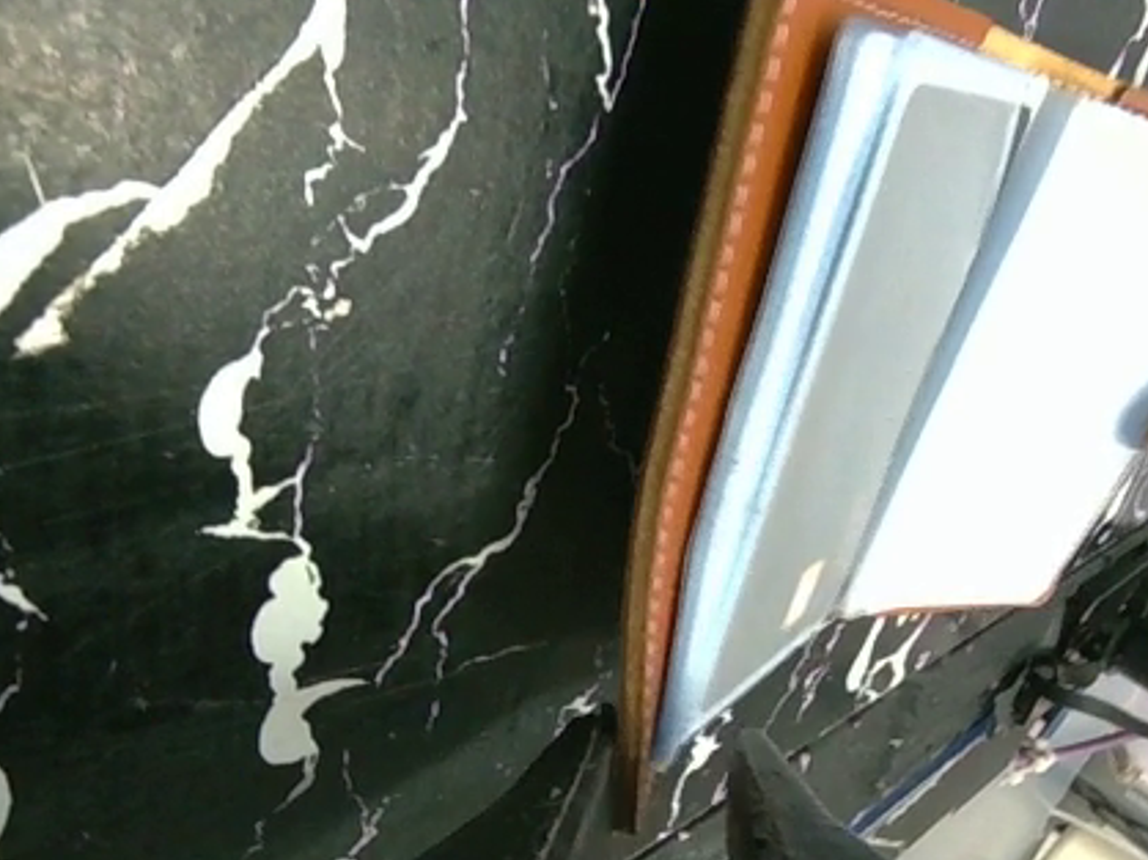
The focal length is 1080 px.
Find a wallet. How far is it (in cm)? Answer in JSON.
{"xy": [869, 262], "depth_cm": 12.7}
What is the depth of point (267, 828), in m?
0.127
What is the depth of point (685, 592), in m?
0.134
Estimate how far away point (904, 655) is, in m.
0.290
